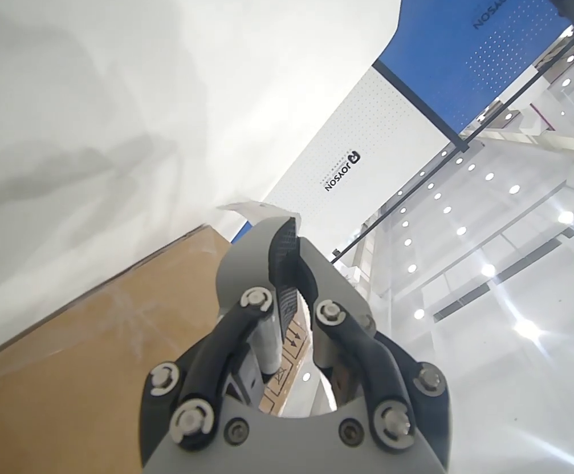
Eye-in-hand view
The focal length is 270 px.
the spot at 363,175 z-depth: 224.0 centimeters.
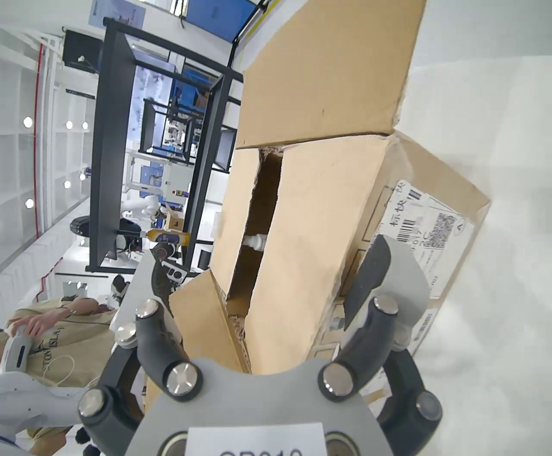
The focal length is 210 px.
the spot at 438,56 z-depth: 22.2 centimeters.
